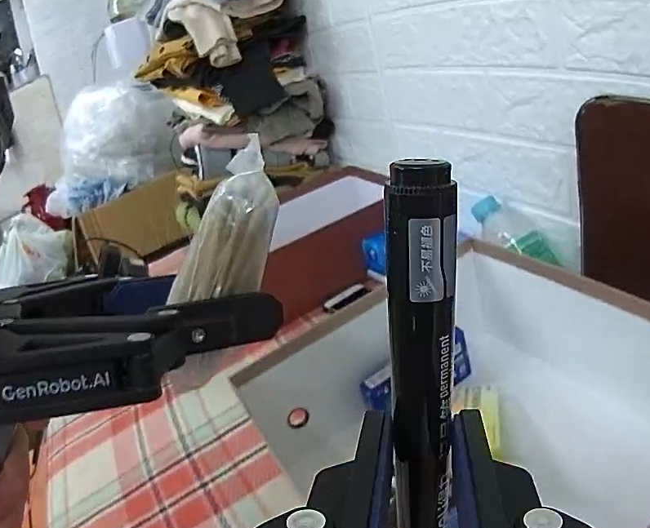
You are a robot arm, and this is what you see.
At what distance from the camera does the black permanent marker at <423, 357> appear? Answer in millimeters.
102 millimetres.

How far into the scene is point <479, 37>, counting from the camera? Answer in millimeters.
457 millimetres.

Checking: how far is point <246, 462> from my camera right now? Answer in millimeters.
458 millimetres.

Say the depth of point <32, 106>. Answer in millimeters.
1836 millimetres.

